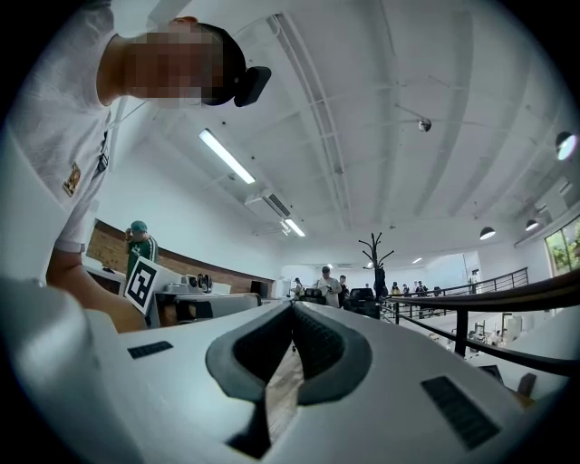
Operator: depth check: the spot at (x=253, y=120) vs the spot at (x=408, y=199), which is farther
a. the spot at (x=408, y=199)
b. the spot at (x=253, y=120)
Robot: a
Operator: Which has the lower depth value, the spot at (x=391, y=207) or the spot at (x=402, y=178)?
a. the spot at (x=391, y=207)
b. the spot at (x=402, y=178)
Robot: b
Operator: Tell me: the spot at (x=192, y=192) or the spot at (x=315, y=129), which is nearer the camera?
a. the spot at (x=192, y=192)
b. the spot at (x=315, y=129)
Robot: b
Operator: what depth is the spot at (x=405, y=150) at
a. 2.09 meters
b. 0.59 meters
c. 1.11 meters
d. 3.94 meters
Robot: a
Operator: How far apart, point to point, are the spot at (x=391, y=207) and the spot at (x=408, y=199)?
a. 0.57 meters
b. 5.19 meters
c. 1.19 meters
d. 2.48 meters
Robot: a
Operator: How much distance lies between the spot at (x=402, y=178) and the spot at (x=315, y=129), point to point?
a. 0.54 meters
b. 1.47 meters
c. 2.44 meters
d. 0.89 meters
Robot: c
